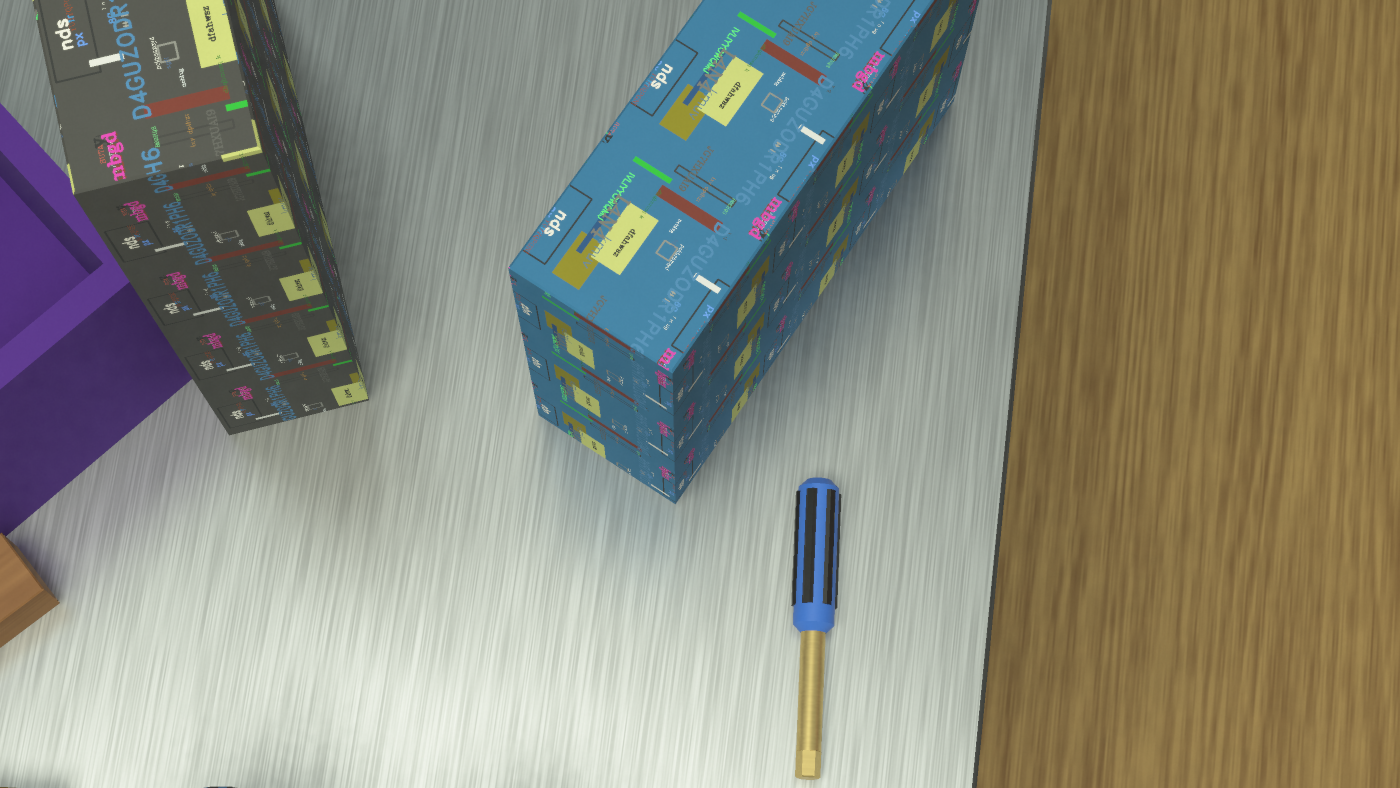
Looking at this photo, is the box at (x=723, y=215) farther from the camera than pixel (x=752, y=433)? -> No
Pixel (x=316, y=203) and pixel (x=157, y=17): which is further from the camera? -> pixel (x=316, y=203)
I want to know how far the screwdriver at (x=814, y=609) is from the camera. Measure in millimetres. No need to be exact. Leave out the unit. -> 987
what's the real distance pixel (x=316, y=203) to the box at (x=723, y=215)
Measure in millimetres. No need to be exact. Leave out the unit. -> 213
